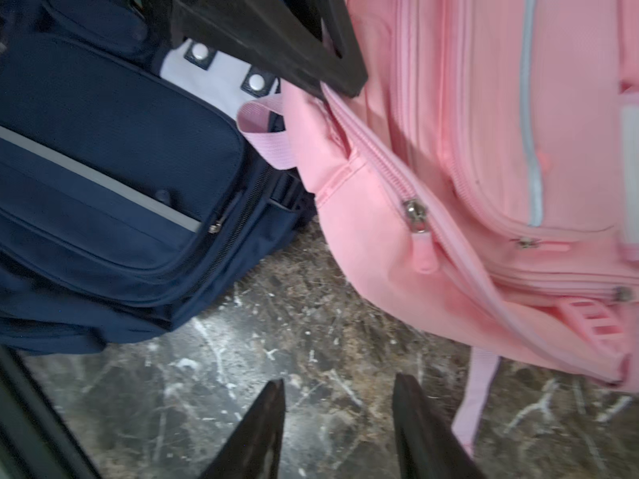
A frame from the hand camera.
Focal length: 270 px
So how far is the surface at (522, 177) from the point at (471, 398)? 20.8 centimetres
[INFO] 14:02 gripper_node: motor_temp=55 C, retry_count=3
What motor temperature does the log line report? 55 C
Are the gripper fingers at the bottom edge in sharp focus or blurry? Blurry
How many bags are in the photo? Two
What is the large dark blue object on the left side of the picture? A navy bag
